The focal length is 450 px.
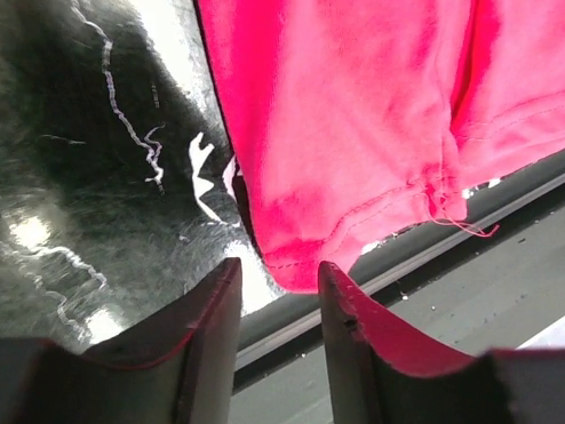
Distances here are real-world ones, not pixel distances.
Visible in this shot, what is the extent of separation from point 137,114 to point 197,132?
19 mm

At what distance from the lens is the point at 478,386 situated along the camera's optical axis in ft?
0.13

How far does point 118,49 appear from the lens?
11.9cm

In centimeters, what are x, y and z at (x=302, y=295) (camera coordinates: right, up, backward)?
(0.9, -3.8, -20.5)

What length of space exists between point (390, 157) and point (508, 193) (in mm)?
109

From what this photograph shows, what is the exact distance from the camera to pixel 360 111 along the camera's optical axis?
0.504 ft

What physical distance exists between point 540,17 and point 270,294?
0.16 metres

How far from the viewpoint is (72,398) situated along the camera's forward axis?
43 mm

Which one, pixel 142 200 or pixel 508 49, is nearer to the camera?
pixel 142 200

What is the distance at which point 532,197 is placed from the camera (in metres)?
0.26

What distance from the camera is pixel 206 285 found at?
0.12 meters

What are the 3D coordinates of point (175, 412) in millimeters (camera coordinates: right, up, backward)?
(-17, -32, -70)

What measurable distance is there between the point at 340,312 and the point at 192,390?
3.8cm

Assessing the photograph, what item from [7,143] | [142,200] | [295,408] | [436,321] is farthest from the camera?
[436,321]

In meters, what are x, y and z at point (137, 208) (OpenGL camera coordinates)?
(-0.047, 0.001, -0.144)

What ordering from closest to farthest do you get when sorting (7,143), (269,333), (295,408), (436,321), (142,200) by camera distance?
(7,143), (142,200), (269,333), (295,408), (436,321)

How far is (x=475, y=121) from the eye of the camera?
17.6 centimetres

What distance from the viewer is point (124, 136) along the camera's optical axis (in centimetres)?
13.1

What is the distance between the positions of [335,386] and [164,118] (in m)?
0.09

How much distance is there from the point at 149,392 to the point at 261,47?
0.10 m

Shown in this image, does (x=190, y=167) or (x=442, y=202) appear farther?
(x=442, y=202)

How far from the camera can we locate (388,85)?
0.500 feet

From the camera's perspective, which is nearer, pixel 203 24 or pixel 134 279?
pixel 203 24
